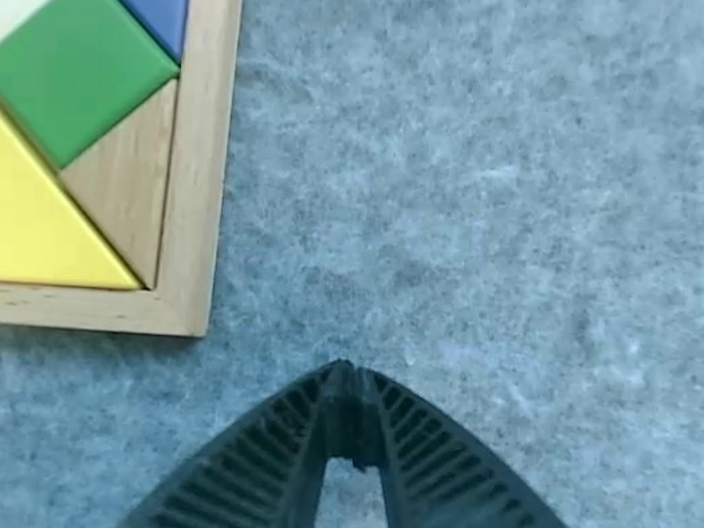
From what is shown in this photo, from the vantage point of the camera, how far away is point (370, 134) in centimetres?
14.3

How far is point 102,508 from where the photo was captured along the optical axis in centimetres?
13.7

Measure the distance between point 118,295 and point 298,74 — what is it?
2.58 inches

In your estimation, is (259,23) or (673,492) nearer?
(673,492)

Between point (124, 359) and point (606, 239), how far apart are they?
11.3 cm

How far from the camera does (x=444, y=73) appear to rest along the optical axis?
0.143m

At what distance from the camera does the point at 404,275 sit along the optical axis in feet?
0.451

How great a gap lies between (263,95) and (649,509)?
0.418ft

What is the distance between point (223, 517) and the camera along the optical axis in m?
0.086

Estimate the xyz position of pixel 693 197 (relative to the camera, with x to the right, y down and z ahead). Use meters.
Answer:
(0.077, -0.015, 0.133)

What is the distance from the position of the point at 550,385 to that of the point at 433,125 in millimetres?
65

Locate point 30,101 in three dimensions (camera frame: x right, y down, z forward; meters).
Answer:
(-0.073, -0.037, 0.143)

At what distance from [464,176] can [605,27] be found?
0.049 m

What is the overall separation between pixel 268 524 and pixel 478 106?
101 millimetres

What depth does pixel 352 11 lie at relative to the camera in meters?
0.148

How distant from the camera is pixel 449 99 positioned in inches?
5.58

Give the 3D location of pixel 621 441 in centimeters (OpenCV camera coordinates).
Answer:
(5.8, 3.8, 12.8)

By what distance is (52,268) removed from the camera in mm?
137

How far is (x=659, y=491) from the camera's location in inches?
4.94
